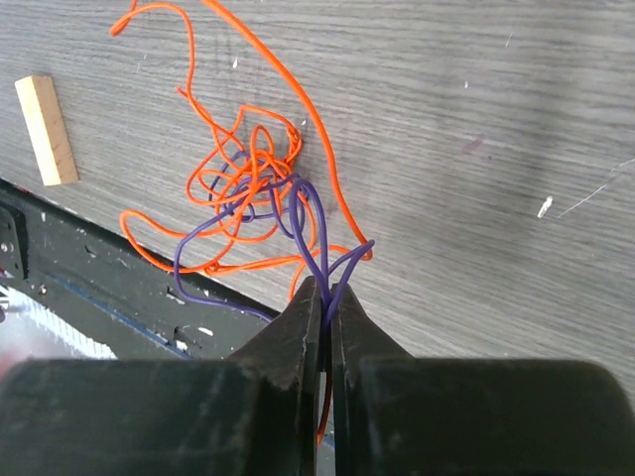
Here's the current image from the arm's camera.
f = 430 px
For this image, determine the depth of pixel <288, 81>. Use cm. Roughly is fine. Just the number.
19
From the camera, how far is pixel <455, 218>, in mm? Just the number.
175
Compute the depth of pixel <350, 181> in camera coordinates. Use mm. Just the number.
198
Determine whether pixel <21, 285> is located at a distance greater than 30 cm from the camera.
yes
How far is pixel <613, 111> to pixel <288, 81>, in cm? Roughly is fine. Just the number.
13
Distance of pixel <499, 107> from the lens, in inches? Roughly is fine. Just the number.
6
